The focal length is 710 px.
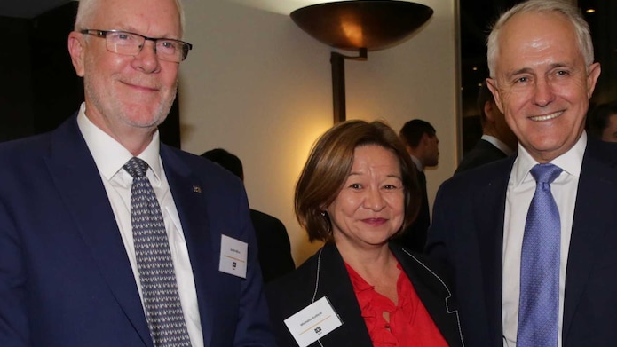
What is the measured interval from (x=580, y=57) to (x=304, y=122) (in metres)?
3.04

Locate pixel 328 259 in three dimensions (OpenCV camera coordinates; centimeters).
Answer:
(6, 26, 214)

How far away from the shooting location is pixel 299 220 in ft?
7.50

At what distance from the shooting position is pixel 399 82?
5.63 m

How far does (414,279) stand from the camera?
7.06ft

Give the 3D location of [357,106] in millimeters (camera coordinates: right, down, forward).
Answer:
(364, -496, 5279)

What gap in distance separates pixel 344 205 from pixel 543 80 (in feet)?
2.20

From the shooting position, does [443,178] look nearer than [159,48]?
No

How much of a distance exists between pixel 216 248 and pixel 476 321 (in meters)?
0.77

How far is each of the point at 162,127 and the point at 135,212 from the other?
89.8 inches

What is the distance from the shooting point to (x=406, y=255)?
2229 mm

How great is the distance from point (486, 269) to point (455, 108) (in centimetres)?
430

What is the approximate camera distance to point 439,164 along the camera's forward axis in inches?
237

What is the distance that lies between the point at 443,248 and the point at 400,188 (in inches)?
10.1

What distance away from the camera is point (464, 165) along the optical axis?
12.4 feet

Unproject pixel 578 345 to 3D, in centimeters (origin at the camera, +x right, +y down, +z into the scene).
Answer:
(67, 43, 174)

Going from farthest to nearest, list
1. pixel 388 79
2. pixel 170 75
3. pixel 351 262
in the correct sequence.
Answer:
pixel 388 79 > pixel 351 262 > pixel 170 75

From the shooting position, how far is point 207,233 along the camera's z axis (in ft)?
5.92

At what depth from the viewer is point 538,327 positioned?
5.89 ft

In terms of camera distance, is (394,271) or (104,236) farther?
(394,271)

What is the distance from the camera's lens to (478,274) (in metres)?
2.03

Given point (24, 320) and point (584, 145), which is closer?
point (24, 320)

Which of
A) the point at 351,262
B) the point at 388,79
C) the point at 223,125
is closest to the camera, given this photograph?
the point at 351,262
